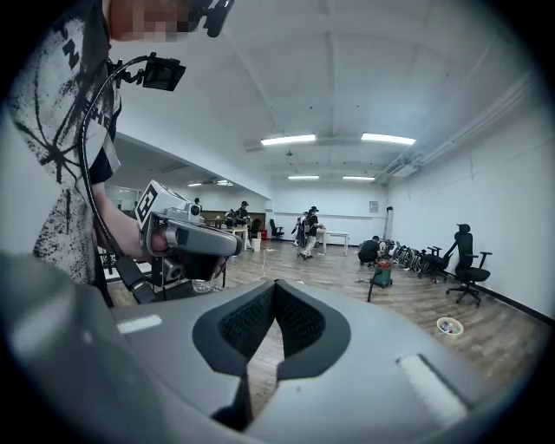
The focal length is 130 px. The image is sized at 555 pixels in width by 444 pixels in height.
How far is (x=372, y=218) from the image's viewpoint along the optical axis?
4967mm

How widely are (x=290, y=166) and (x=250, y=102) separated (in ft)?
10.295

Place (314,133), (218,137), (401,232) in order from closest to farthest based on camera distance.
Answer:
1. (314,133)
2. (218,137)
3. (401,232)

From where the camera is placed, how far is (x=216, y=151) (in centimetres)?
294.8

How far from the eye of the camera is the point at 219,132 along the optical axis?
9.522 ft

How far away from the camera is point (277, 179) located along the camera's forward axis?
6.080m

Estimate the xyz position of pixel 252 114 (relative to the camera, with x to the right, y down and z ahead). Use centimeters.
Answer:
(-62.3, -244.1, 258.5)

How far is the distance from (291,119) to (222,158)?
2024 mm

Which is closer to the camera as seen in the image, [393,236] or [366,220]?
[393,236]

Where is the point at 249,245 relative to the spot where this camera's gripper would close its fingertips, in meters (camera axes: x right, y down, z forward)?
(-0.991, 0.857, 4.156)

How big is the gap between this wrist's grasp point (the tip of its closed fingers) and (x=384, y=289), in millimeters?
2624

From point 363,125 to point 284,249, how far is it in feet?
14.626

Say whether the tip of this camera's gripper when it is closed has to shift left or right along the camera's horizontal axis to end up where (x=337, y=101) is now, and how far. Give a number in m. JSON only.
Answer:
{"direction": "right", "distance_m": 1.213}

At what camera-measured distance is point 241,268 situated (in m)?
2.592

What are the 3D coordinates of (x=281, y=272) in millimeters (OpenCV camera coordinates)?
(39, 1087, 2527)

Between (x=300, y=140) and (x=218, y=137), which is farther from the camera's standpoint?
(x=218, y=137)

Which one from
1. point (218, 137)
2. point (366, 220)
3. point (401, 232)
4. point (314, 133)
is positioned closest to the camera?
point (314, 133)

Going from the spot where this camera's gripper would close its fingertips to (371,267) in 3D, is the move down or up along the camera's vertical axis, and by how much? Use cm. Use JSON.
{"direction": "down", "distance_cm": 116.8}

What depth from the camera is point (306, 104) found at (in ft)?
7.473

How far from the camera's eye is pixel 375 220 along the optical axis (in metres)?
4.930

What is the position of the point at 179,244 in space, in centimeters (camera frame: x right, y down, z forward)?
(-12.2, 3.3, 13.8)

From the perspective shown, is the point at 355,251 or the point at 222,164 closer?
the point at 222,164

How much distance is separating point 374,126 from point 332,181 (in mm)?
3059

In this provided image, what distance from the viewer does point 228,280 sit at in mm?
2002

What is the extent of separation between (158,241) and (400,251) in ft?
15.877

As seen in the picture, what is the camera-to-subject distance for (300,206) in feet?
19.168

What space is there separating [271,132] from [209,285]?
12.044 feet
